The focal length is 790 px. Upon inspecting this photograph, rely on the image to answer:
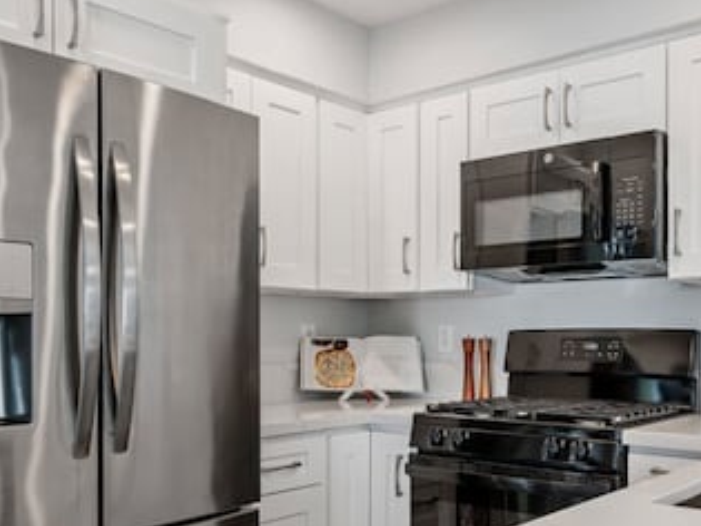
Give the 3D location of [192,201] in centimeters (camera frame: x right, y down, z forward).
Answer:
(-38, -14, 206)

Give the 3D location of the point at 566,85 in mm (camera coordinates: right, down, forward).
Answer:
(751, -610, 2730)

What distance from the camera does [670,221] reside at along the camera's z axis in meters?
2.43

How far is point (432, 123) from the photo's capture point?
10.3ft

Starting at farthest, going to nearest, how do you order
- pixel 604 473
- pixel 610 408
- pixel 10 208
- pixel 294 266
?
1. pixel 294 266
2. pixel 610 408
3. pixel 604 473
4. pixel 10 208

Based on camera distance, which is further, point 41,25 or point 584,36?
point 584,36

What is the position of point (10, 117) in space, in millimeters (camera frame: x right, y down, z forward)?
(-677, -287, 1779)

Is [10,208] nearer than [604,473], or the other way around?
[10,208]

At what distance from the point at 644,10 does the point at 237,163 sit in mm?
1425

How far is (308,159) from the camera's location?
3099 millimetres

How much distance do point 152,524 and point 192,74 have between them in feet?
4.15

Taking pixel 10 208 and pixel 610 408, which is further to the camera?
pixel 610 408

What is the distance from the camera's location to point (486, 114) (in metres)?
2.96

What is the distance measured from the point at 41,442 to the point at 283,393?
5.12 feet

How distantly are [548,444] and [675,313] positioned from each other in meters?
0.82

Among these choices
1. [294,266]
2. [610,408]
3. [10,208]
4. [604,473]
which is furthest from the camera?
[294,266]

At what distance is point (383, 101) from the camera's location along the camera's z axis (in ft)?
10.9

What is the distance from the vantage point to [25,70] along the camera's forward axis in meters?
1.81

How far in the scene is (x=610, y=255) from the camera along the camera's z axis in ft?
8.12

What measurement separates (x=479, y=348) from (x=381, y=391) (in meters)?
0.45

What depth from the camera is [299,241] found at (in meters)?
3.01

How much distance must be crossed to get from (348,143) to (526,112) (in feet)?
2.53

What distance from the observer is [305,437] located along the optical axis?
2608mm
